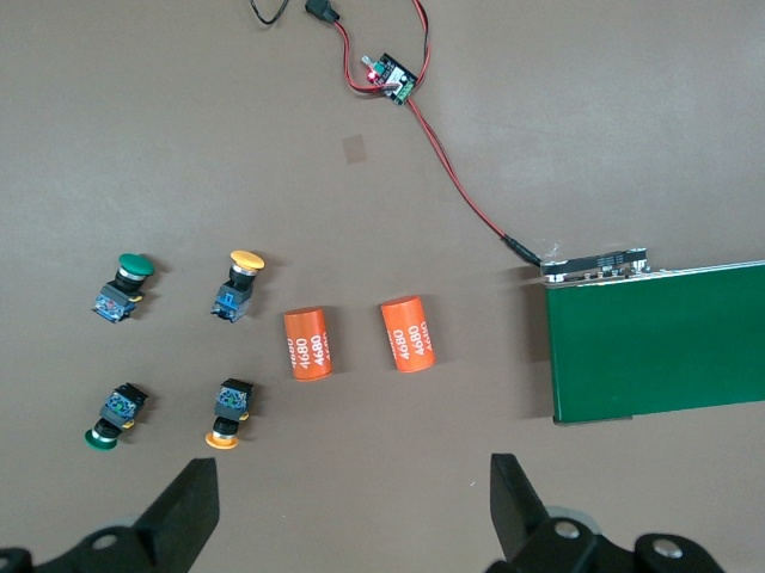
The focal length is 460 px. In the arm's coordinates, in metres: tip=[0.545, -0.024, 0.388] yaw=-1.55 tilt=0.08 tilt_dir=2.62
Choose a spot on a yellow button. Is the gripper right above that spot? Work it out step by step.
Yellow button: at (245, 259)
Spot straight below the gripper: (391, 292)
Offset right in the image ~ -0.164 m
Offset up in the image ~ 0.045 m
Image right, in the arm's axes = (cos(yaw), sin(yaw)) = (cos(-1.55), sin(-1.55)) = (0.021, -1.000)
Image up, in the arm's axes = (-sin(yaw), cos(yaw)) = (1.000, 0.021)
Move = offset right * image right + offset up * image up = -0.164 * (0.021, -1.000) + 0.045 * (1.000, 0.021) = (0.042, 0.165) m
Target = tip + move = (0.545, -0.024) + (0.042, 0.165) = (0.587, 0.141) m
Length of the move = sqrt(0.042**2 + 0.165**2) = 0.170 m
Lined up (within 0.02 m)? 0.170 >= 0.02, so no
